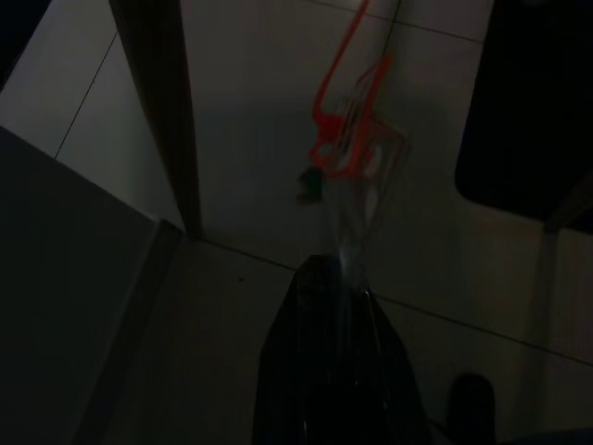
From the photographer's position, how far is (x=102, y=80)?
0.809 m

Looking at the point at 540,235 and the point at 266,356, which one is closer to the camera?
the point at 266,356

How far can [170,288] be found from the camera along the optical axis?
66.9cm

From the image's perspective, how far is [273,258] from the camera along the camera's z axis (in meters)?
0.680

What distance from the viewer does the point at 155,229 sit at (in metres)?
0.616

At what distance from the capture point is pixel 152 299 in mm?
662

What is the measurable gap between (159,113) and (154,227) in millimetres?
318

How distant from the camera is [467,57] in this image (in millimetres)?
790

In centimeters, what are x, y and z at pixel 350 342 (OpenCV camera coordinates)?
(1.1, 2.3, 7.2)

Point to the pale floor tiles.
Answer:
[251,121]

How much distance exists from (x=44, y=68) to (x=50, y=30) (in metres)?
0.094

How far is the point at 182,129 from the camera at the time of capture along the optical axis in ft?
1.244

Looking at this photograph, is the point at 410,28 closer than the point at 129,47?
No

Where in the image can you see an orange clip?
(357,147)

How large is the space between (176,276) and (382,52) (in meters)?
0.622

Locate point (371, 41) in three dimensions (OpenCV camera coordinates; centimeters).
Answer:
(16.1, -39.3, 79.6)

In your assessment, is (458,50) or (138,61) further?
(458,50)

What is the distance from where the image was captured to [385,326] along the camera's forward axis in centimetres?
7.8

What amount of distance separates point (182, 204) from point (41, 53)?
0.608 metres
